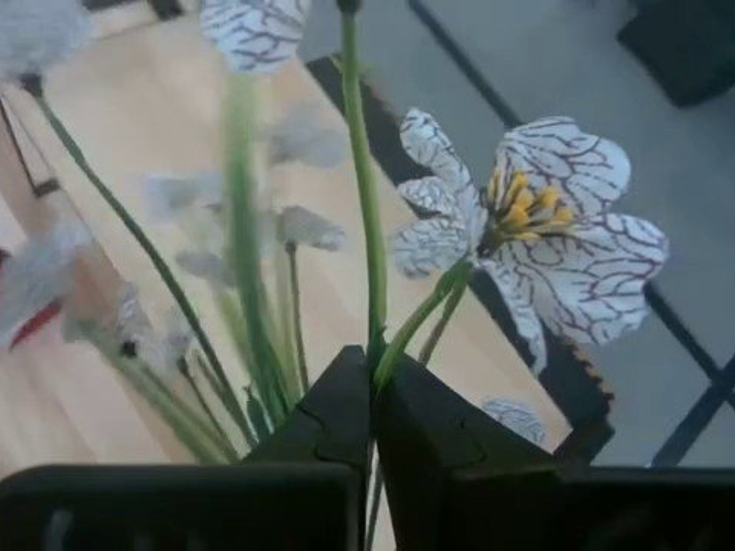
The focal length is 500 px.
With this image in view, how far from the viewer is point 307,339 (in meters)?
0.306

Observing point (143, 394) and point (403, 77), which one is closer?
point (143, 394)

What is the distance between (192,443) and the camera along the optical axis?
0.392 m

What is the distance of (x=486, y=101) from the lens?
6.522 ft

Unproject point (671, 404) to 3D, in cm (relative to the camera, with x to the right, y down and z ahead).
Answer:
(103.8, 44.5, 179.4)

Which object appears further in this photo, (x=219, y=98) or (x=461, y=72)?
(x=461, y=72)

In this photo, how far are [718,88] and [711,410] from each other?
1.462 meters

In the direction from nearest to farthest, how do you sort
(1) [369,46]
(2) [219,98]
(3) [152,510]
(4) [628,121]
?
(3) [152,510]
(2) [219,98]
(1) [369,46]
(4) [628,121]

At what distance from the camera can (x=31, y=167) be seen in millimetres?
413

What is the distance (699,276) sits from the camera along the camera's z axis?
2.069 m

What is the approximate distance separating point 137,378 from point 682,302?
2106 millimetres

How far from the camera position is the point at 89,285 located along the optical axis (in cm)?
40.0

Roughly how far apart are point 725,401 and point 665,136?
114.4cm

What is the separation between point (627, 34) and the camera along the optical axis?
2.426 metres

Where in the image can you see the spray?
(377, 288)

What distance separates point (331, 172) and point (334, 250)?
6.0cm

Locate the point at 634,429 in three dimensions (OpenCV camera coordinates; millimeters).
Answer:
(875, 508, 1711)

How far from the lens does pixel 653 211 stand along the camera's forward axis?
2.106 m
